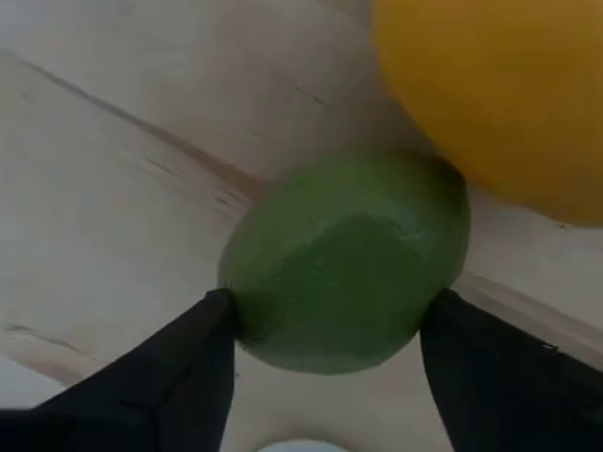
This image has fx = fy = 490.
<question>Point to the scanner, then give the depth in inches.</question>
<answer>I can't find the scanner in this picture.</answer>
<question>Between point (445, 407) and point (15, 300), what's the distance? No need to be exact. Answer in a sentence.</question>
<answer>The segment joining point (445, 407) and point (15, 300) has a length of 5 inches.</answer>
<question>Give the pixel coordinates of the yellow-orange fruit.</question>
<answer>(569, 71)</answer>
